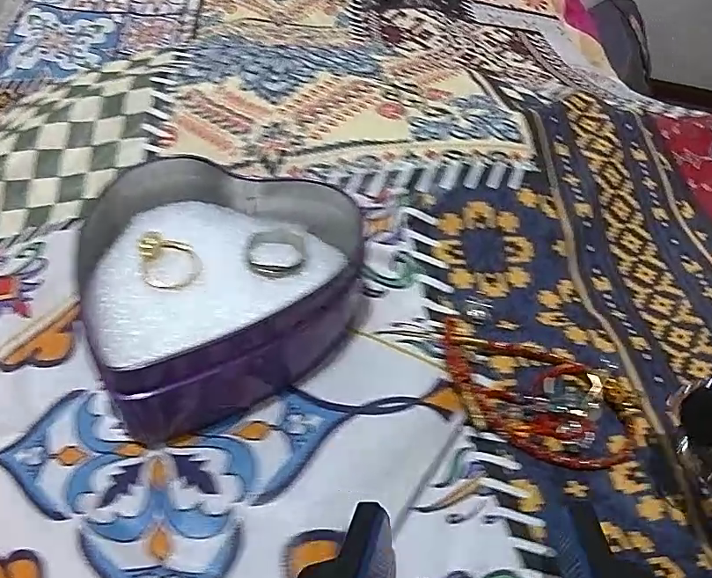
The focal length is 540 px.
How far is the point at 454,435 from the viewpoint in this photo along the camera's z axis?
15.6 cm

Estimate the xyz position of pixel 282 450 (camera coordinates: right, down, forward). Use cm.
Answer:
(-2.2, 4.5, 14.9)

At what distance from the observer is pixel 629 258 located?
0.222 meters

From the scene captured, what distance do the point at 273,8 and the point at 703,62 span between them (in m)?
1.759

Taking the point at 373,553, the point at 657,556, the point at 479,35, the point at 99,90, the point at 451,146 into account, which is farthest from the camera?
the point at 479,35

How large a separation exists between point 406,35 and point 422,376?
18.72 inches

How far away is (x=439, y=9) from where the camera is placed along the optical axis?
1.855 ft

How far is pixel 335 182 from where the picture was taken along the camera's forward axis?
8.69 inches

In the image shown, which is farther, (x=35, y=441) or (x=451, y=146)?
(x=451, y=146)

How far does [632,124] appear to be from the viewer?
0.841 ft

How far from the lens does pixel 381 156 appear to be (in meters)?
0.222

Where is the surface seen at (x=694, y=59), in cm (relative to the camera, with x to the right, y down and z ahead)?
(114.1, -89.7, 155.1)

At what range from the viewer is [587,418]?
6.37 inches

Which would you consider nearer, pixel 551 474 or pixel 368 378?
pixel 551 474

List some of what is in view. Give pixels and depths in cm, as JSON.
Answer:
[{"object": "heart-shaped tin", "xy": [230, 335], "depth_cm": 13.9}]

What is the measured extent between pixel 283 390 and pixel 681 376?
14.9 cm

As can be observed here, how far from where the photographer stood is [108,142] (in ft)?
0.768
